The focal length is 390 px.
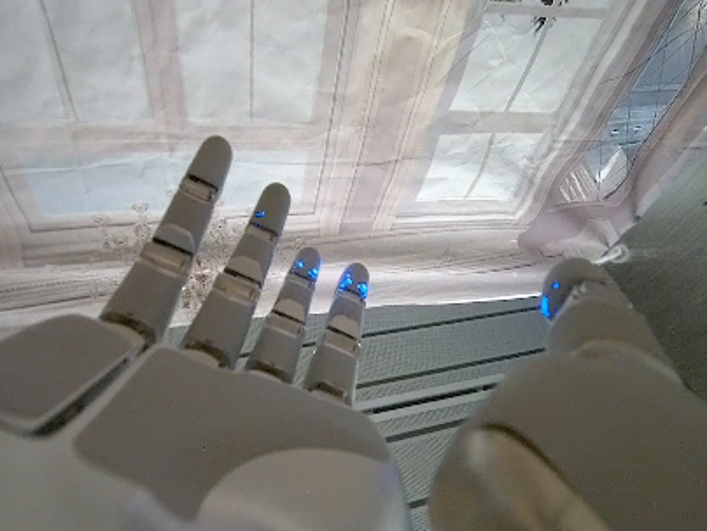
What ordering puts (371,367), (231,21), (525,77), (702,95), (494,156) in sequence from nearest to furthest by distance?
(231,21) → (525,77) → (494,156) → (702,95) → (371,367)

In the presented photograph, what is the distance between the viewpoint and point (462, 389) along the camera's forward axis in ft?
5.185

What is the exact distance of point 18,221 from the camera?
1.467 ft

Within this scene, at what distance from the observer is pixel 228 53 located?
1.329 ft

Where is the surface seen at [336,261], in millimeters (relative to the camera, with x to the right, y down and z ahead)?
(-33, -5, 684)

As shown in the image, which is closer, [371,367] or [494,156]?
[494,156]

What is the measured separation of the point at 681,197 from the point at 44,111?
2.227 m

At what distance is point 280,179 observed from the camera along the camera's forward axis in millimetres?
534

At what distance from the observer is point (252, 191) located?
536 mm

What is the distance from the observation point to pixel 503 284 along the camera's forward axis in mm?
887

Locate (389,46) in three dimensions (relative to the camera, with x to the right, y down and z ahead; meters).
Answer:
(0.037, -0.229, 0.460)

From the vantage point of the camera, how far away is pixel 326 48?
17.18 inches

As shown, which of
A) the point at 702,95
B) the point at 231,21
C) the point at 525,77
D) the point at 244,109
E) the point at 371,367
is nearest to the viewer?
the point at 231,21

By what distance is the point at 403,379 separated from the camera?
1.528 metres

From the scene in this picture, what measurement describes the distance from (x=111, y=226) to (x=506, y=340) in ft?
5.507

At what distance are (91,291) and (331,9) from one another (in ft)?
1.627

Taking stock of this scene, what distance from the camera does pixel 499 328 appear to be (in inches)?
72.43

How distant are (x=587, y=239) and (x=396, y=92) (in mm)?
576

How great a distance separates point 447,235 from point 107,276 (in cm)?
56.9

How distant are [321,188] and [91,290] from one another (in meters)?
0.383

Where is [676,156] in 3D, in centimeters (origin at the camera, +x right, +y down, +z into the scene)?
(55.6, -17.4, 78.0)

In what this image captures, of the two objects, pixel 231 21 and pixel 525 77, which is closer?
pixel 231 21

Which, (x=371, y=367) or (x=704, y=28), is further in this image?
(x=371, y=367)
